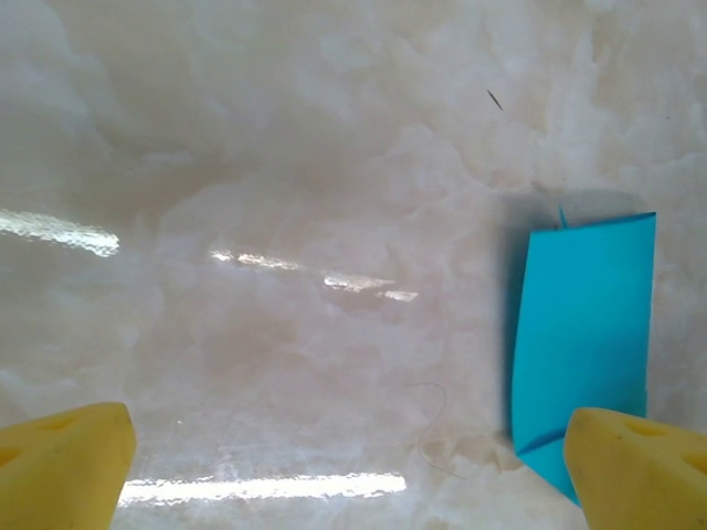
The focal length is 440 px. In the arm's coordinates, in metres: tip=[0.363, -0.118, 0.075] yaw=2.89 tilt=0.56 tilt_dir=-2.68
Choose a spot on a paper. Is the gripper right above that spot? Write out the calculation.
Paper: pixel (586, 342)
Going straight down, the gripper lands at: (272, 352)
Offset right in the image ≈ 0.150 m
Offset up in the image ≈ -0.012 m, after correcting for the viewing angle (in raw pixels, the point is above the landing spot)
Image right, in the arm's axes = (cos(yaw), sin(yaw)) = (cos(2.89), sin(2.89)) = (-0.969, 0.249)
Image up, in the arm's axes = (-sin(yaw), cos(yaw)) = (-0.249, -0.969)
Move = offset right · image right + offset up · image up = 0.150 · (-0.969, 0.249) + (-0.012) · (-0.249, -0.969) = (-0.142, 0.049) m
Goal = tip + move = (0.363, -0.118) + (-0.142, 0.049) = (0.221, -0.069) m
Distance to move = √((-0.142)² + 0.049²) = 0.150 m
Lined up (within 0.02 m)? 0.150 ≥ 0.02, so no
